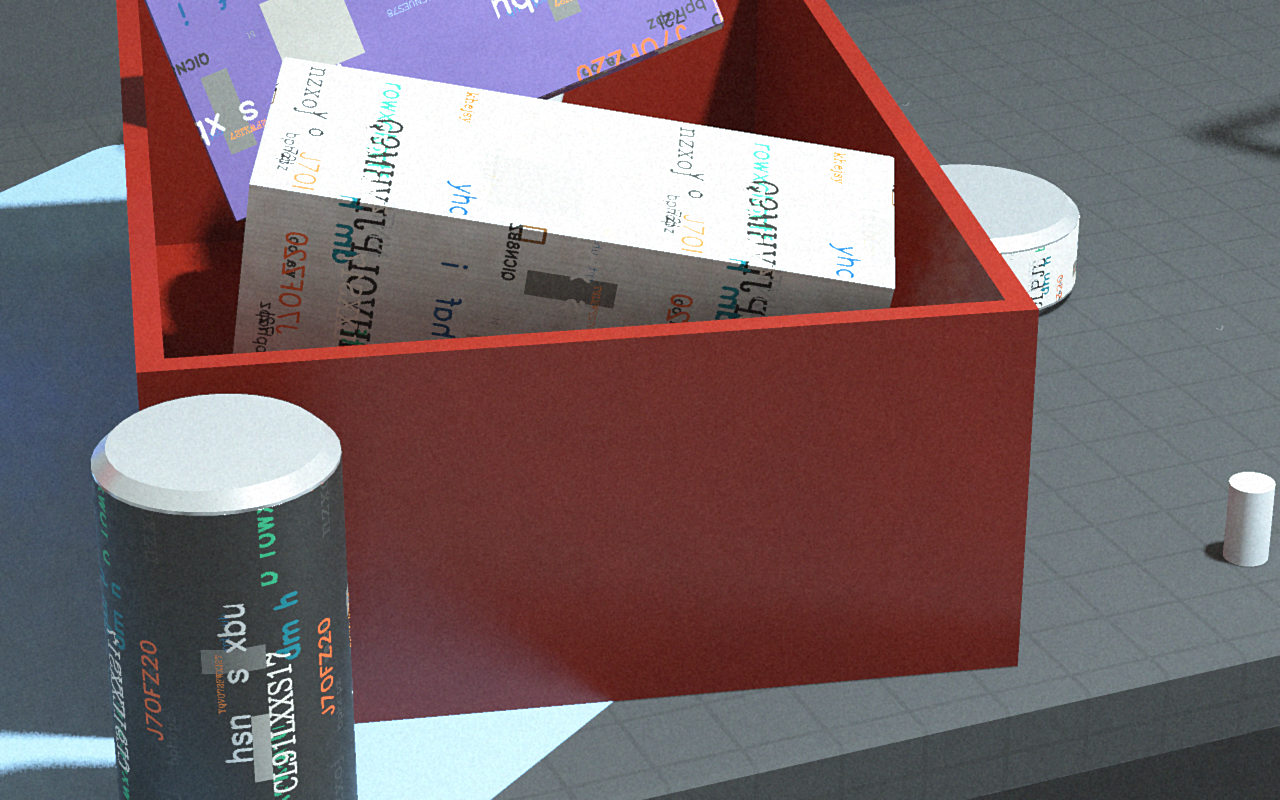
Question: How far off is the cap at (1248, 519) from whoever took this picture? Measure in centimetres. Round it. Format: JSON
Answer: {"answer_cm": 102}

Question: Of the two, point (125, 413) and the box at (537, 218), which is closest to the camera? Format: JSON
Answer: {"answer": "box at (537, 218)"}

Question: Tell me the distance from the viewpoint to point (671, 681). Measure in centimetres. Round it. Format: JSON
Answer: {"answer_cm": 95}

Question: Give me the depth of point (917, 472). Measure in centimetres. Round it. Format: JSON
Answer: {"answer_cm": 93}

